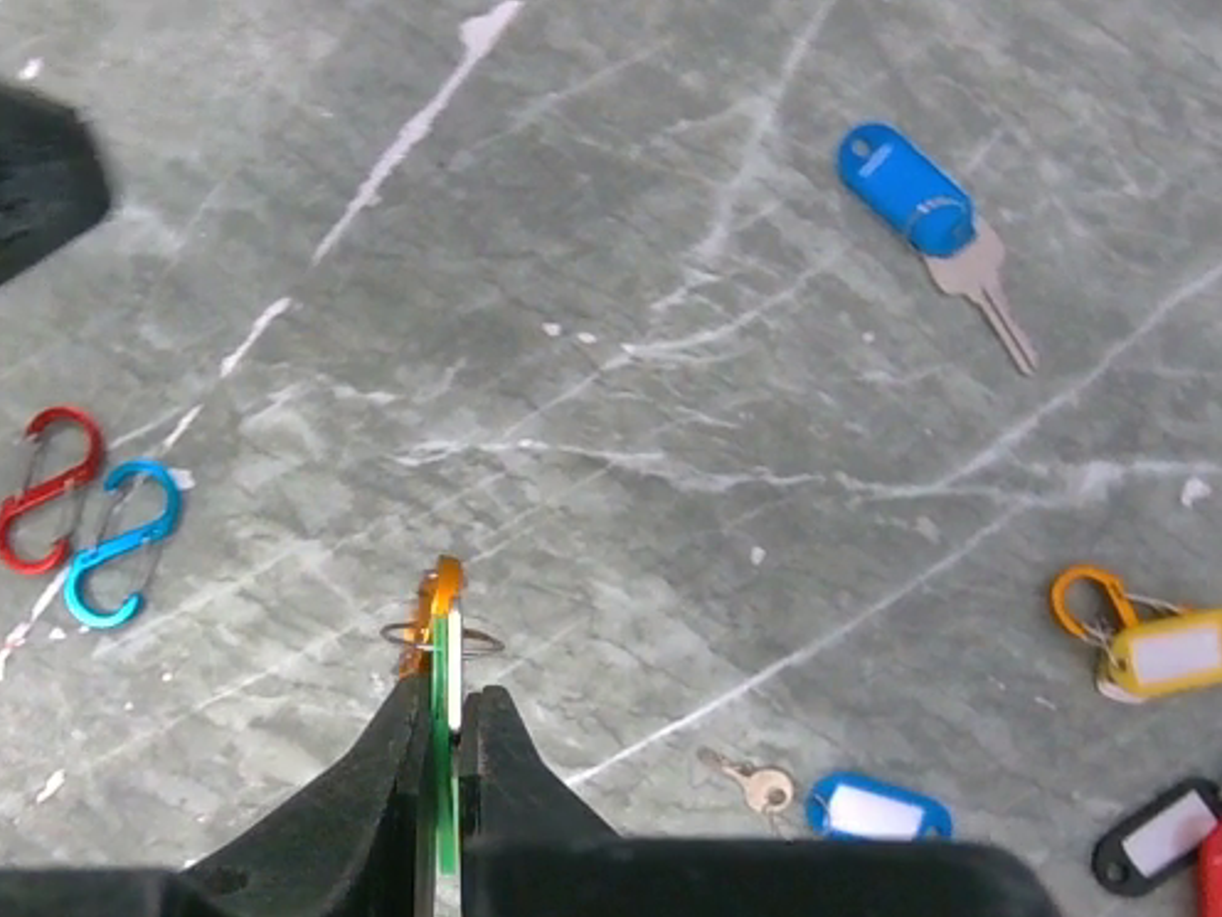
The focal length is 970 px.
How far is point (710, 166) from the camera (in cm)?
29.4
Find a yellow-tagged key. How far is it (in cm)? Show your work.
Location: (1203, 649)
Endpoints: (1168, 616), (1184, 688)
Span in the image = √((1184 - 1168)² + (688 - 616)²) = 74 px
Real span ≈ 2.3 cm
Depth = focal length · real span / span in the image = 970 · 2.3 / 74 = 30.1 cm
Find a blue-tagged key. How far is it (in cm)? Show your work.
Location: (890, 176)
Endpoints: (846, 135), (965, 242)
Span in the image = √((965 - 846)² + (242 - 135)²) = 160 px
Real span ≈ 4.9 cm
Depth = focal length · real span / span in the image = 970 · 4.9 / 160 = 29.7 cm
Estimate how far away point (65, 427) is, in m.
0.290
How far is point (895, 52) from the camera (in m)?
0.294
